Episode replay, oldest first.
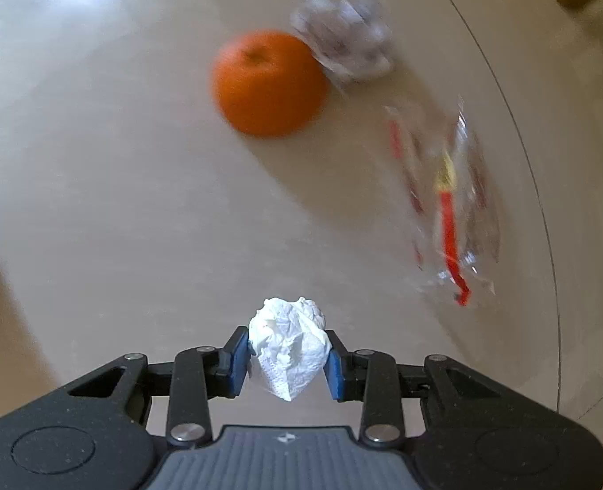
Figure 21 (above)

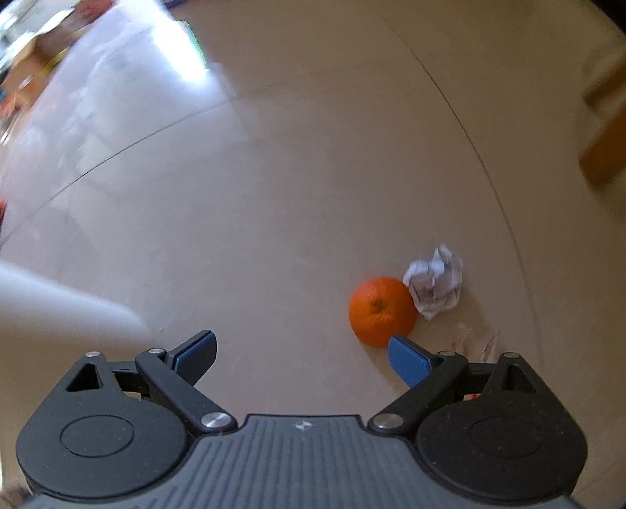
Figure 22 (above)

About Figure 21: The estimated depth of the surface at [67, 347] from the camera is 23.4 centimetres.
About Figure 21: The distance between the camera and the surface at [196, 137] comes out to 22.8 centimetres.
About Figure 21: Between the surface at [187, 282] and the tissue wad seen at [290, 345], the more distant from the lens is the surface at [187, 282].
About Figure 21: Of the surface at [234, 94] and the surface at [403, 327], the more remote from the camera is the surface at [403, 327].
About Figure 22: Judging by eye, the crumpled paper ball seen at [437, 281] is 28.4 centimetres from the camera.
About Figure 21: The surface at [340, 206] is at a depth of 24.0 centimetres.
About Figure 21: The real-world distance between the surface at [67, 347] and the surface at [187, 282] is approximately 13.7 centimetres.
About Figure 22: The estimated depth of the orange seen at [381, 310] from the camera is 29.4 centimetres.
